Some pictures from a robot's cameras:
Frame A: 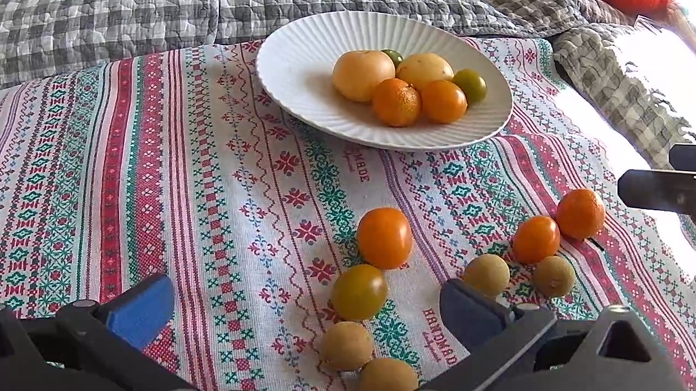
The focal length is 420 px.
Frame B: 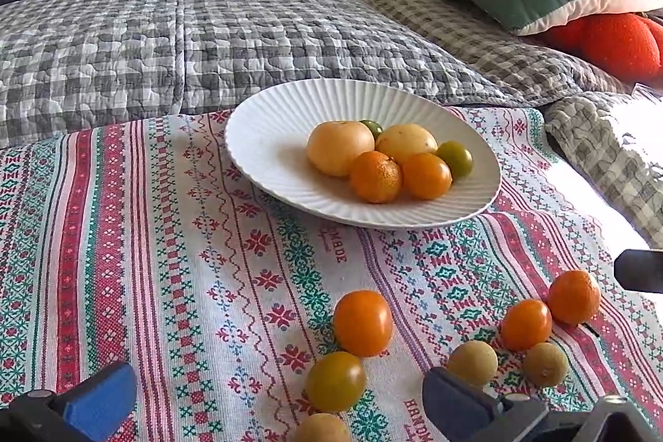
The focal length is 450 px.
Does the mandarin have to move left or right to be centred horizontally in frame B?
left

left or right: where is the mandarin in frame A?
right

